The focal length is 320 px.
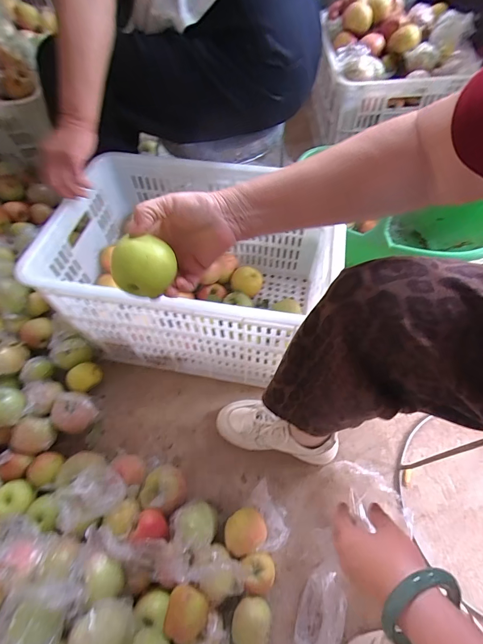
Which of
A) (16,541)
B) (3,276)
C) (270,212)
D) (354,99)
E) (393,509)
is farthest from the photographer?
(354,99)

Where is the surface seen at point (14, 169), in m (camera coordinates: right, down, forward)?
(-0.653, -0.439, 0.917)

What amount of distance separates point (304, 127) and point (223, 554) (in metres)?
1.31

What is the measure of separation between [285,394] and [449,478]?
400mm

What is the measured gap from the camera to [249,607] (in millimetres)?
484

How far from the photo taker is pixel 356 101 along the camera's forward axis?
0.83 metres

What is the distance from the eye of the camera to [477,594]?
52.0 centimetres

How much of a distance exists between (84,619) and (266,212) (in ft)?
1.88

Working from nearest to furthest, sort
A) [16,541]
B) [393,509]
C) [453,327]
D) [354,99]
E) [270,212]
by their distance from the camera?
[453,327] < [270,212] < [16,541] < [393,509] < [354,99]

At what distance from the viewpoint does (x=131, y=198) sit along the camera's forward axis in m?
0.74

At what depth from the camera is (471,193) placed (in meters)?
0.28

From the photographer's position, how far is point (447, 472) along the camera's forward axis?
24.17 inches

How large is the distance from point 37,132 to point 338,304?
3.136 feet

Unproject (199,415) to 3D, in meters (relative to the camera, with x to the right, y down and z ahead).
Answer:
(-0.091, 0.203, 0.693)

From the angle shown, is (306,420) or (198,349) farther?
(198,349)

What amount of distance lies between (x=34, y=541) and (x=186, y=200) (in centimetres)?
58.3

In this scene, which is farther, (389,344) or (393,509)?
(393,509)

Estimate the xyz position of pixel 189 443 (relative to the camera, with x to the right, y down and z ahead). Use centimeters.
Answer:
(-10.7, 25.3, 66.3)

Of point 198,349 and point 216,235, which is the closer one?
point 216,235

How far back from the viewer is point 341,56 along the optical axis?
2.645 ft

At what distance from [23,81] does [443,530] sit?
1348mm

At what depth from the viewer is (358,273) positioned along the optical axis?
12.49 inches

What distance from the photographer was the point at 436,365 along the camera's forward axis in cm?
29.3
